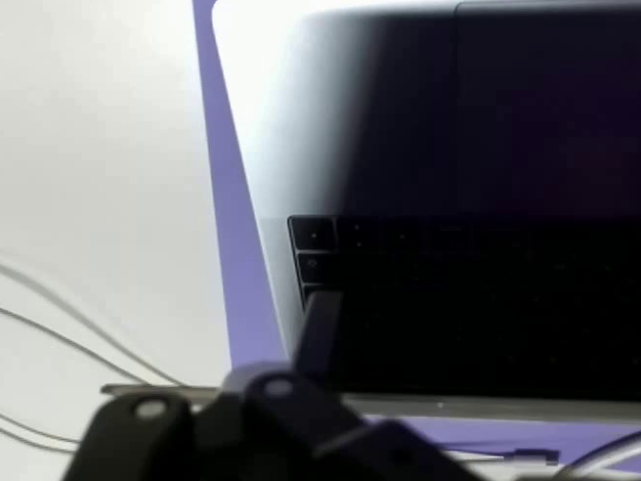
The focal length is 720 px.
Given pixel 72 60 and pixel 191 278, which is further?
pixel 191 278

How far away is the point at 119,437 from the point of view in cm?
10.4

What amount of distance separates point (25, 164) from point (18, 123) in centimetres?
2.0

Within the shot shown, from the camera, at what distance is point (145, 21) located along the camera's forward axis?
0.902 feet

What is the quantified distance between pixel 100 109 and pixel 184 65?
43 mm

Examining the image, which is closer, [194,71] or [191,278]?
[194,71]

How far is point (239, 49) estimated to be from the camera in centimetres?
27.0

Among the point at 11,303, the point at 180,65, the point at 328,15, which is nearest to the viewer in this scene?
the point at 328,15

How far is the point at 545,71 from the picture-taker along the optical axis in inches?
9.99

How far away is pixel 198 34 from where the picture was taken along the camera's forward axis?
0.274 metres

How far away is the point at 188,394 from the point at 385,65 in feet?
0.734

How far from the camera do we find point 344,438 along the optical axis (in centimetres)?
9.7

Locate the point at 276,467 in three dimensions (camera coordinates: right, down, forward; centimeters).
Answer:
(-0.7, 3.5, 11.3)

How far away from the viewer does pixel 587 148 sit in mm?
269

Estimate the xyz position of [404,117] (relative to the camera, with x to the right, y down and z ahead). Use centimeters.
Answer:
(3.3, -4.7, 27.5)

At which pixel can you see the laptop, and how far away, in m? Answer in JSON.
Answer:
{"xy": [608, 111], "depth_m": 0.258}

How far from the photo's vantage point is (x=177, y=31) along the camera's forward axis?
0.275 m

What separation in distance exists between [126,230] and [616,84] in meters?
0.220
